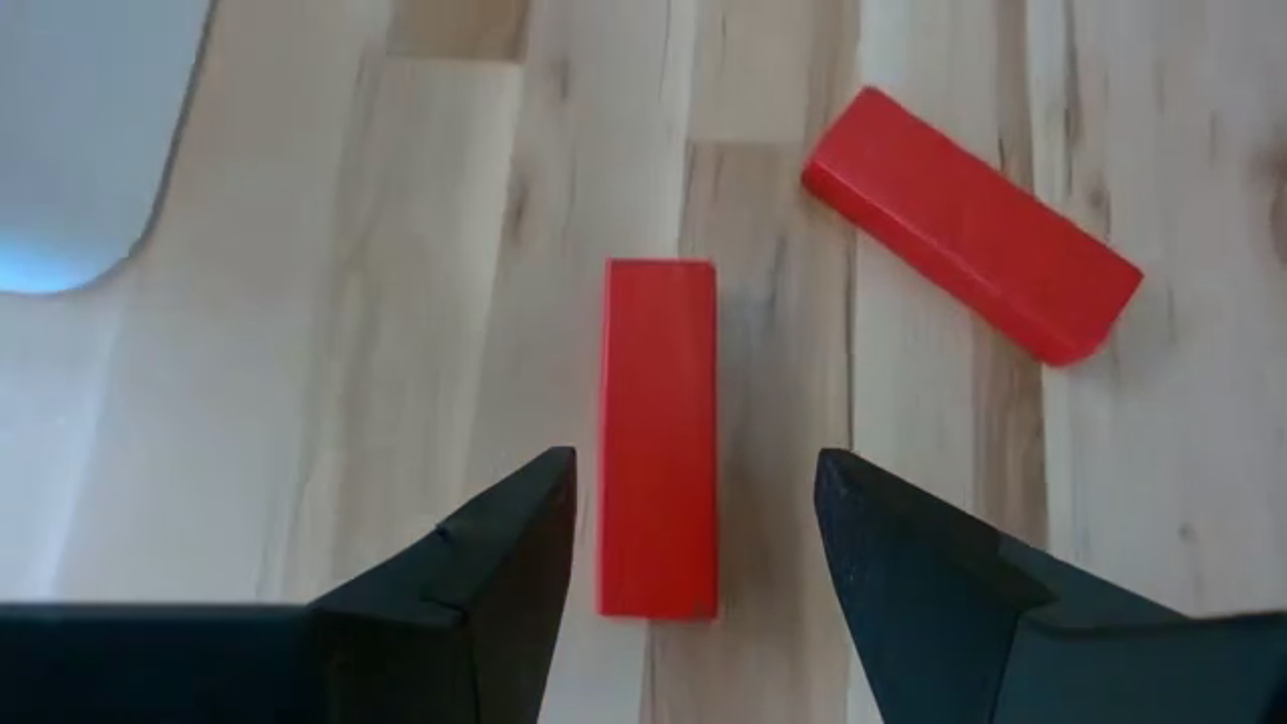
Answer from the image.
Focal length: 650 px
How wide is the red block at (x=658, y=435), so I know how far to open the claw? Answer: Best guess: 0.024 m.
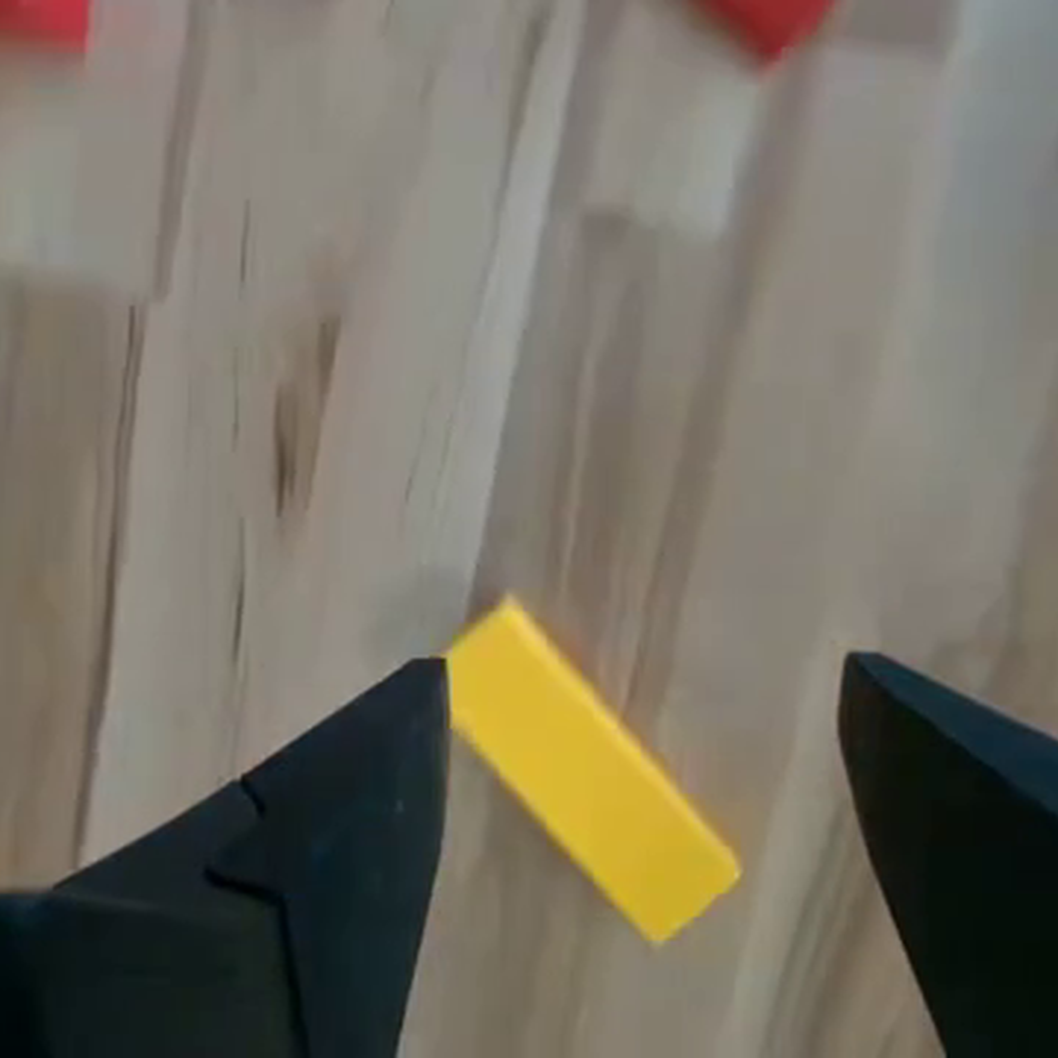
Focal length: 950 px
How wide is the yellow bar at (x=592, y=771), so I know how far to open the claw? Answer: Best guess: 0.032 m.
